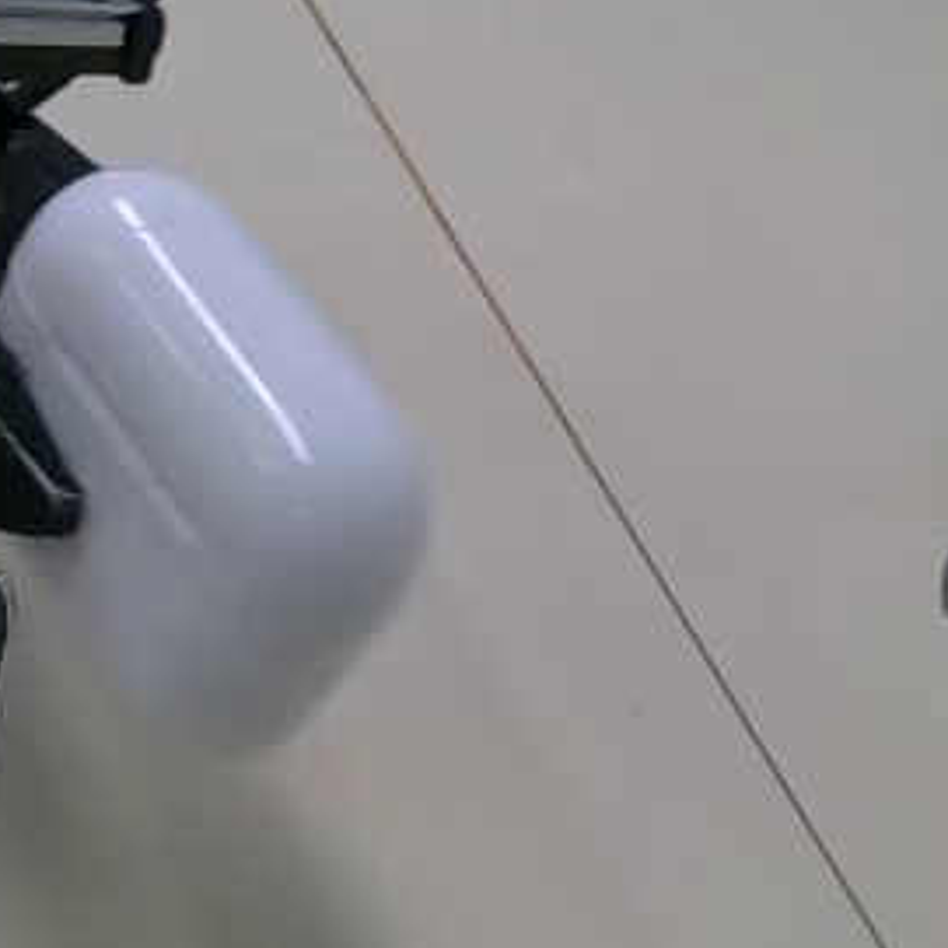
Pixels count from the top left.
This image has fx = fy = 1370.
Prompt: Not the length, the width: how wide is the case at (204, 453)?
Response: Just about 2.9 centimetres.

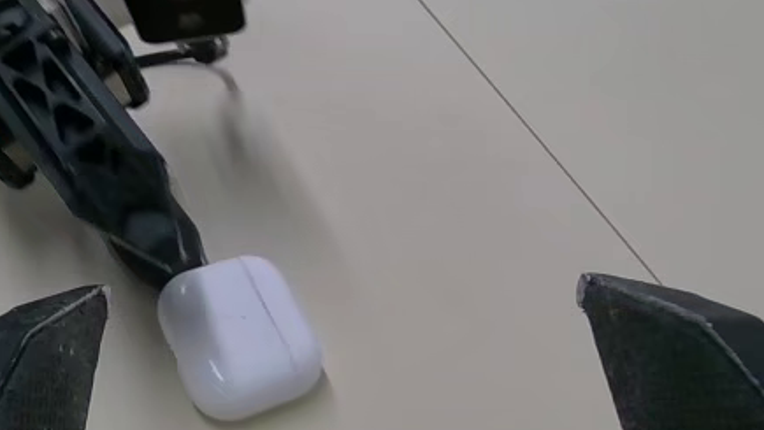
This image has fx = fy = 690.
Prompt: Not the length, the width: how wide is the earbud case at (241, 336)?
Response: Just about 4.5 centimetres.

